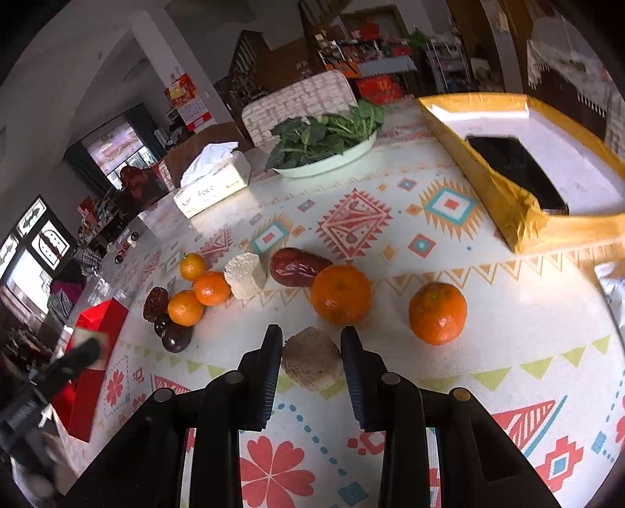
Query: To place the smaller orange at (211, 290) at the largest orange at (341, 290), which direction across the image would it travel, left or right?
[A] right
[B] left
Result: A
Query: Is the largest orange at (341, 290) wider than 0.8 in in width?
[A] Yes
[B] No
Result: A
Query: What is the depth of the largest orange at (341, 290) relative to the smaller orange at (211, 290), as seen from the camera: farther or closer?
[A] farther
[B] closer
Result: B
Query: How far should the red date at (293, 267) move left/right, up/down and forward/back, in the camera's frame, to reach where the smaller orange at (211, 290) is?
[A] 3.0 in to the right, 0.8 in down, 1.2 in forward
[B] 3.0 in to the left, 0.8 in down, 1.2 in forward
Result: B
